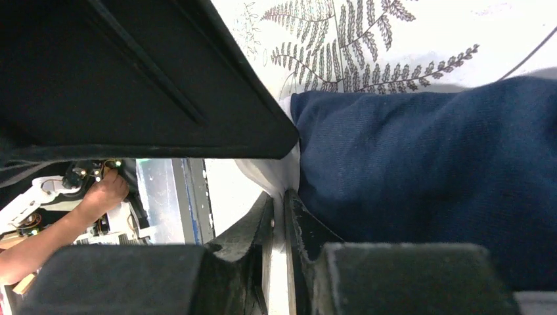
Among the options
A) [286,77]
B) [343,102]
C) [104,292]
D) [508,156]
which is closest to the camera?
[104,292]

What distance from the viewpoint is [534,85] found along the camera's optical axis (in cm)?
6.2

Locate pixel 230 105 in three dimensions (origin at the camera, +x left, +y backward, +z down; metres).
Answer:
(0.016, -0.090, -0.017)

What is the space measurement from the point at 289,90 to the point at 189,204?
246 mm

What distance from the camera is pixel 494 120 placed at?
0.207 feet

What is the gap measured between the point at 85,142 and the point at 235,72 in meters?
0.046

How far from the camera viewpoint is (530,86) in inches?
2.45

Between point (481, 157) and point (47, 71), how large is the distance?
10.5 cm

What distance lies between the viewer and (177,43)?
0.258 feet

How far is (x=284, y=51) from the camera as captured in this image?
142mm

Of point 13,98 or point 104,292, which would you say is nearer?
point 104,292

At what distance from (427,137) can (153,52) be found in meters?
0.077

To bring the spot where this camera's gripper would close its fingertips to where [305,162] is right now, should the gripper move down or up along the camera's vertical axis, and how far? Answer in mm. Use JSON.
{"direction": "up", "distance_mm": 18}

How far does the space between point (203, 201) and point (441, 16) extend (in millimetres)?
269

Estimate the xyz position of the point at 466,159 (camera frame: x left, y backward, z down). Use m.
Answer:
(-0.045, -0.068, 0.000)

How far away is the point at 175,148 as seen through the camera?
8.5 cm

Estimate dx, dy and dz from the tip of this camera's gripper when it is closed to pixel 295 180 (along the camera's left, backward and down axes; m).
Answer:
(-0.007, 0.018, -0.009)

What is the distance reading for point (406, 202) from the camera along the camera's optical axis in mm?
82

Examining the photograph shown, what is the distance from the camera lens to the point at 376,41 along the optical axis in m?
0.098

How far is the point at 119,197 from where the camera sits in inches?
34.15

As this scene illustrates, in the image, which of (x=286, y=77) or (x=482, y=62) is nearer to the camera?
(x=482, y=62)

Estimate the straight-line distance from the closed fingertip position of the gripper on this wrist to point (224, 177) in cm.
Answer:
10.3

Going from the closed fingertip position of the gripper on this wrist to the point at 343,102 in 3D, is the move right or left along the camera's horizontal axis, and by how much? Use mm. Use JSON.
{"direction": "right", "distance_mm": 24}

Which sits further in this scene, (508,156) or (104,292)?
(508,156)

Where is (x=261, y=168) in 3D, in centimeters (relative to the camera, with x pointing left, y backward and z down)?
(0.9, -13.1, 0.4)

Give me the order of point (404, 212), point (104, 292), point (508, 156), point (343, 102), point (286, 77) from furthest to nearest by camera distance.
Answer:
point (286, 77) > point (343, 102) > point (404, 212) > point (508, 156) > point (104, 292)
